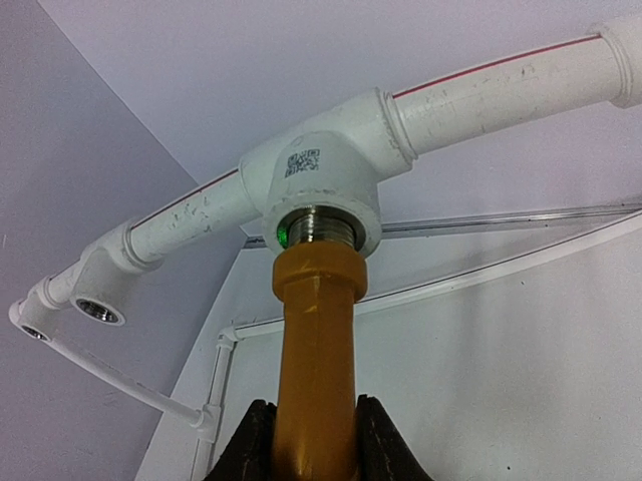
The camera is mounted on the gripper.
[request] Camera-to-pixel column 272, row 362 range in millimetres?
[reply] 583 mm
[request] Which of the two, pixel column 276, row 412 or pixel column 154, row 137, is further from the camera?
[reply] pixel column 154, row 137
[request] distance from camera to pixel column 493, row 64 in millimetres?
[reply] 93 mm
[request] Between pixel column 175, row 105 and pixel column 493, row 64, what's the distance in millimetres?
[reply] 642 mm
